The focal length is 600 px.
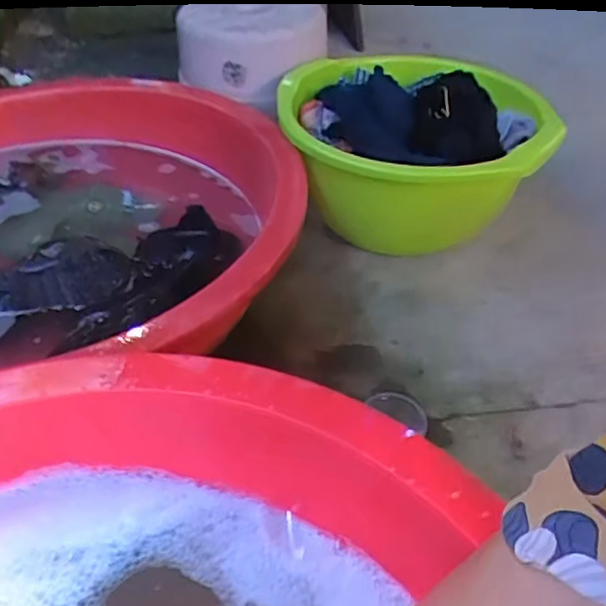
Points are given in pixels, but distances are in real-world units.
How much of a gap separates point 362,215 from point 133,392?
44.9 centimetres

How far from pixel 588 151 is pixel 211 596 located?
86.2 centimetres

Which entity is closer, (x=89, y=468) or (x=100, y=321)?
(x=89, y=468)

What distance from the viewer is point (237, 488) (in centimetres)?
53.2

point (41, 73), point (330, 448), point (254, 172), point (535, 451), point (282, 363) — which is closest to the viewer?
point (330, 448)

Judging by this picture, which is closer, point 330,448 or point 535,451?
point 330,448

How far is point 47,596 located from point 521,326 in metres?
0.66

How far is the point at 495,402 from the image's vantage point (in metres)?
0.72

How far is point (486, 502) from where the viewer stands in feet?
1.36

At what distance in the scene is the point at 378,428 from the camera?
1.521ft

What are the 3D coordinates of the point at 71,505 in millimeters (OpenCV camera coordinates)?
(-197, 172, 511)

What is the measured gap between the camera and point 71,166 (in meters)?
0.93

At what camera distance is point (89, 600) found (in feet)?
1.51

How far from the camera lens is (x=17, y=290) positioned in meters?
0.72

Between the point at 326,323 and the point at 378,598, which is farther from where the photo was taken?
the point at 326,323

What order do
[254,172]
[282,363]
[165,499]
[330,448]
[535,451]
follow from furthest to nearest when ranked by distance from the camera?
1. [254,172]
2. [282,363]
3. [535,451]
4. [165,499]
5. [330,448]

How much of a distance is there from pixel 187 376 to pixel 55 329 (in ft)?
0.93

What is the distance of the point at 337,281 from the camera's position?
0.86 meters

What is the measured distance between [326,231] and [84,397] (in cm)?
49.5

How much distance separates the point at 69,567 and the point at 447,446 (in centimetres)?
40.4

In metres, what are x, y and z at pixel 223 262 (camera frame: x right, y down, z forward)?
(-0.106, -0.054, 0.800)

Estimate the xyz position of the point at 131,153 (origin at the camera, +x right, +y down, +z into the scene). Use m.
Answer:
(-0.280, -0.244, 0.982)

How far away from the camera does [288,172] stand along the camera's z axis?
2.508 ft
